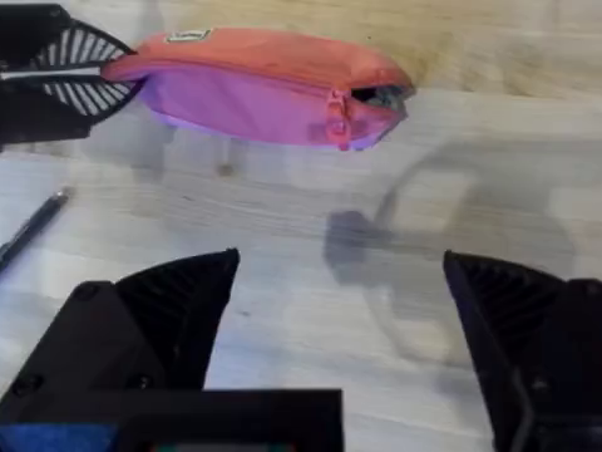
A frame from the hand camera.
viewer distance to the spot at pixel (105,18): 17in
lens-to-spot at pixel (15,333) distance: 19in
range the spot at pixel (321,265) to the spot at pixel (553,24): 11in
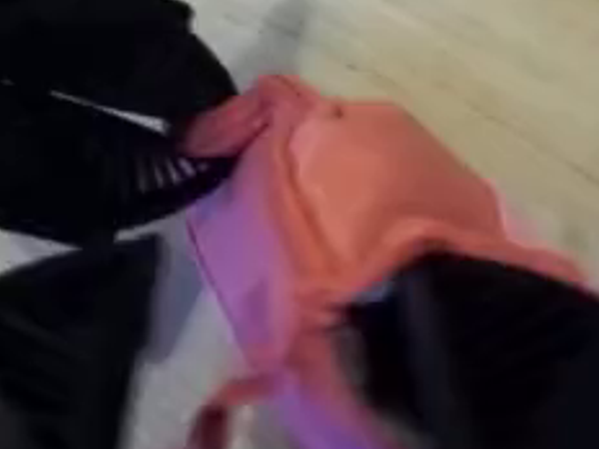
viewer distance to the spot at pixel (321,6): 16in
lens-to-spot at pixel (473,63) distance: 16in
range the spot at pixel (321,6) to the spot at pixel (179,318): 6in
